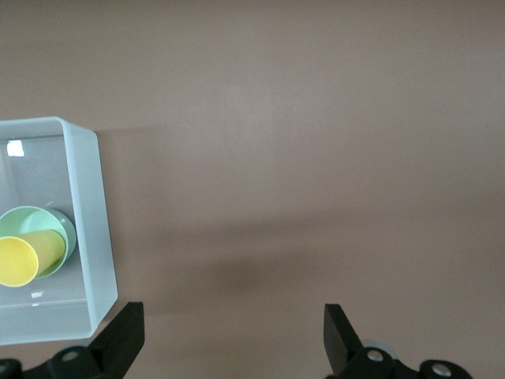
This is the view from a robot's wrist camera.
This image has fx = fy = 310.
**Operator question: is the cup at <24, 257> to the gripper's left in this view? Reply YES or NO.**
YES

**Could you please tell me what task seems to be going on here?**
Stacking or tidying cups

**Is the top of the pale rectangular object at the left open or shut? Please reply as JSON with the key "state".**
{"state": "open"}

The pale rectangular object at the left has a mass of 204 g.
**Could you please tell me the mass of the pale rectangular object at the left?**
204 g

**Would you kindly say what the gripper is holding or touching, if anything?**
Nothing

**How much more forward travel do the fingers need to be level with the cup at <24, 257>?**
about 25.5 centimeters

